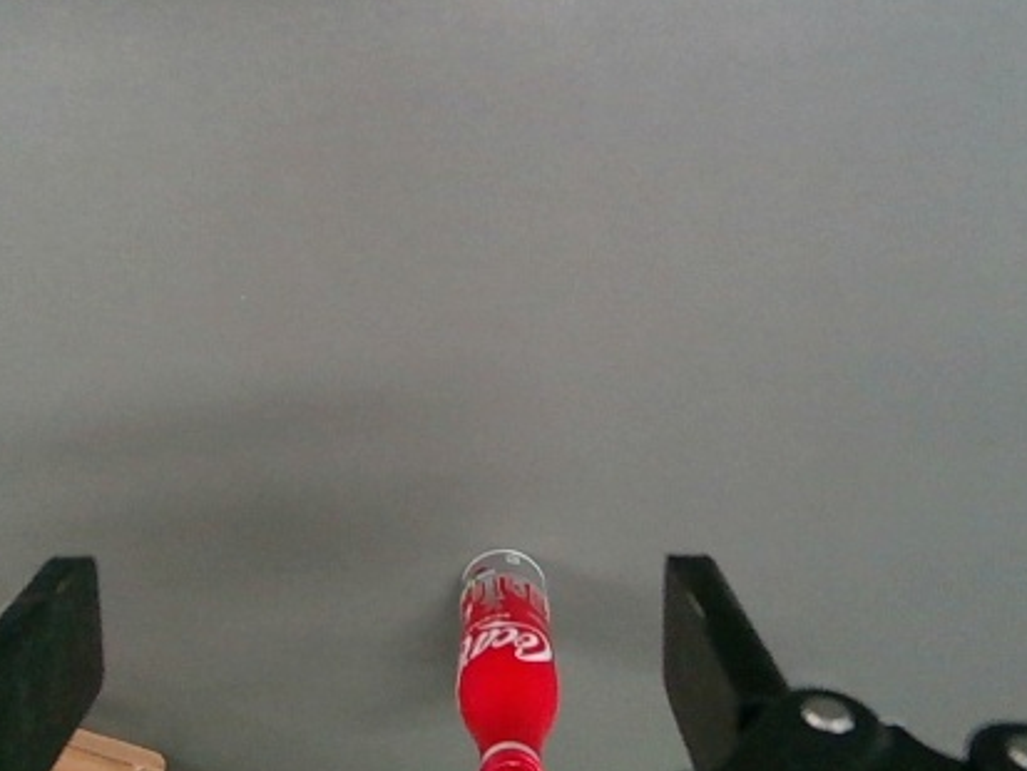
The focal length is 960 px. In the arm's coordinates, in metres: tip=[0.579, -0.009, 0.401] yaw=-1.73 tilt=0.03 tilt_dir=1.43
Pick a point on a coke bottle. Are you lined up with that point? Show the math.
Coke bottle: at (506, 652)
Spot straight below the gripper: (441, 246)
Gap right in the image ≈ 0.033 m
Gap up in the image ≈ -0.202 m
Image right, in the arm's axes = (cos(yaw), sin(yaw)) = (cos(-1.73), sin(-1.73)) = (-0.159, -0.987)
Image up, in the arm's axes = (-sin(yaw), cos(yaw)) = (0.987, -0.159)
Move = gap right × image right + gap up × image up = 0.033 × (-0.159, -0.987) + (-0.202) × (0.987, -0.159) = (-0.205, 0.000) m
Target = tip + move = (0.579, -0.009) + (-0.205, 0.000) = (0.374, -0.009) m
Length of the move = √((-0.205)² + 0.000²) = 0.205 m
Lined up (within 0.02 m)? 0.205 ≥ 0.02, so no
